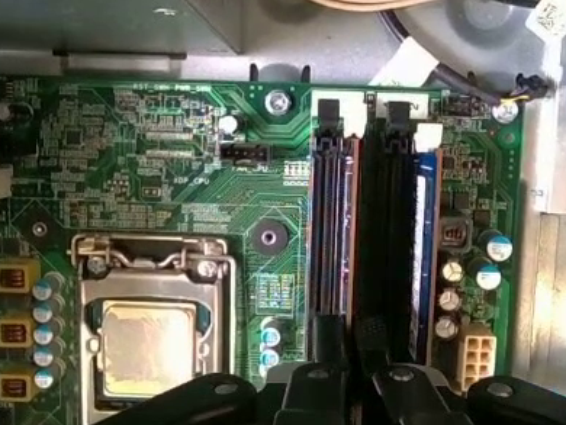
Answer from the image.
camera-nearest of the spot at pixel 125,277 and the spot at pixel 68,29: spot at pixel 68,29
measured depth of the CPU socket seen at 151,327 (millimeters): 189
Euclidean distance the CPU socket seen at 151,327 to the spot at pixel 212,142 (millimeters): 63
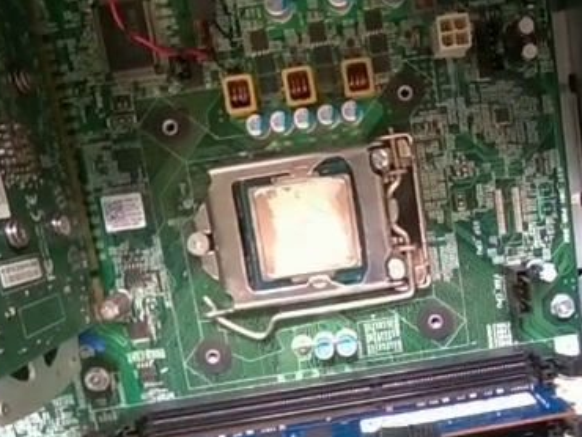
measured depth of the motherboard seen at 483,165 (millimeters): 199
Euclidean distance the spot at pixel 25,352 to the spot at pixel 360,426 (millimeters): 96
